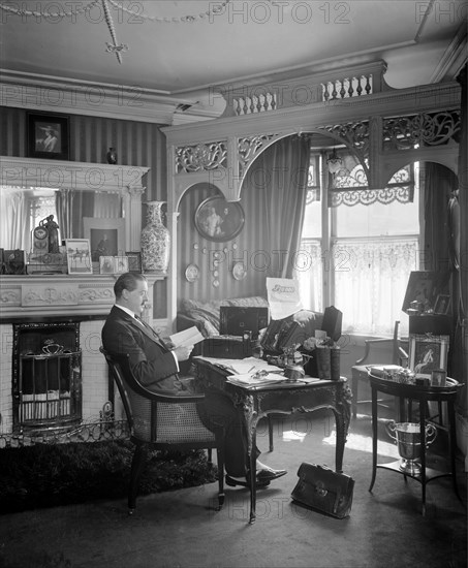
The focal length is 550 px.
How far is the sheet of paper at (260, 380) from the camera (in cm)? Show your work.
Edge pixels: (227, 380), (286, 378)
Physical size ≈ 37.1 cm
Apparent size = √((286 − 227)² + (380 − 378)²) = 59 px
Depth = focal length × physical size ÷ apparent size = 550 × 37.1 ÷ 59 = 345.8 cm
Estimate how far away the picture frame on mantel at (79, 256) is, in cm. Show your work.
Edge pixels: (79, 238), (79, 274)
Physical size ≈ 35.7 cm
Apparent size = 274 − 238 = 36 px
Depth = focal length × physical size ÷ apparent size = 550 × 35.7 ÷ 36 = 545.4 cm
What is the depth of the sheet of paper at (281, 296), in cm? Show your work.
Edge pixels: (279, 277), (279, 320)
Physical size ≈ 33.5 cm
Apparent size = 320 − 277 = 43 px
Depth = focal length × physical size ÷ apparent size = 550 × 33.5 ÷ 43 = 428.5 cm
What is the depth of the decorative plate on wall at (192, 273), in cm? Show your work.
Edge pixels: (192, 264), (192, 282)
Physical size ≈ 22.3 cm
Apparent size = 282 − 264 = 18 px
Depth = focal length × physical size ÷ apparent size = 550 × 22.3 ÷ 18 = 681.4 cm
